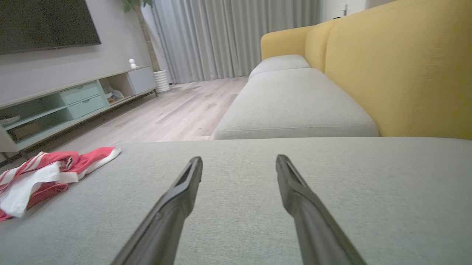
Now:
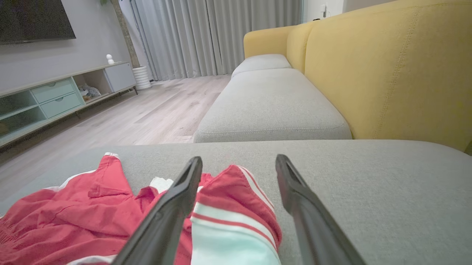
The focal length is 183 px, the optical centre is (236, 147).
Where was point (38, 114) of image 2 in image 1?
[67, 115]
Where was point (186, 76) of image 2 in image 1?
[203, 78]
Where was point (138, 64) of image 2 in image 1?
[159, 68]
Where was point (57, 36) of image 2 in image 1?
[84, 42]
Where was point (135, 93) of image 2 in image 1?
[155, 96]
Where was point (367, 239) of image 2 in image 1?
[407, 236]
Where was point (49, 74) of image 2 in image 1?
[77, 78]
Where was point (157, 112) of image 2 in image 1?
[176, 114]
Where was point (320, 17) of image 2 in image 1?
[340, 16]
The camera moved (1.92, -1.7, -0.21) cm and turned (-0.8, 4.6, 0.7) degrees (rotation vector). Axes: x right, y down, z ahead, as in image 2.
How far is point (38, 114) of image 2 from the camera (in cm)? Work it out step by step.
In image 1: (67, 115)
Lens distortion: too large to triangulate
Estimated depth ≈ 167.0 cm
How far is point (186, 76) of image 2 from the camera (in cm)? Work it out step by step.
In image 1: (203, 78)
Lens distortion: small
With the camera's turn undone = (203, 78) rotated by (0.8, -4.6, -0.7) degrees = (186, 74)
Disparity in y = 74 − 76 = -2 px, too small to triangulate
Estimated depth ≈ 376.7 cm
